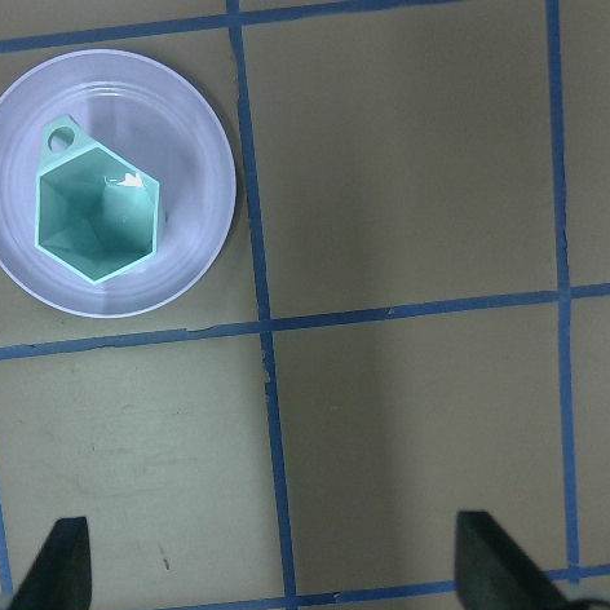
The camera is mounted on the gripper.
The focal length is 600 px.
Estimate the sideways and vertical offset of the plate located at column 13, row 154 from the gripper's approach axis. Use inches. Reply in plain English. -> The in-plane displacement from the gripper axis to the plate located at column 13, row 154 amounts to 7 in to the left and 6 in up.
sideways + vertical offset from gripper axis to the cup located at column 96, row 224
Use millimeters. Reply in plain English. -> In the gripper's own frame, pointing the fingers straight at the cup located at column 96, row 224 calls for a shift of 115 mm to the left and 91 mm up.
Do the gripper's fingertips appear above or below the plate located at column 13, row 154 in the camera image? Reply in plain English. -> In the camera image, the gripper's fingertips are below the plate located at column 13, row 154.
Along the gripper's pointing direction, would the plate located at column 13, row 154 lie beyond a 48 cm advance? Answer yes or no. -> No
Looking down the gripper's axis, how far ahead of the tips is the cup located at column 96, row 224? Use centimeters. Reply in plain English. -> Only counting the approach direction, the cup located at column 96, row 224 is forward of the fingertip plane by 33 cm.
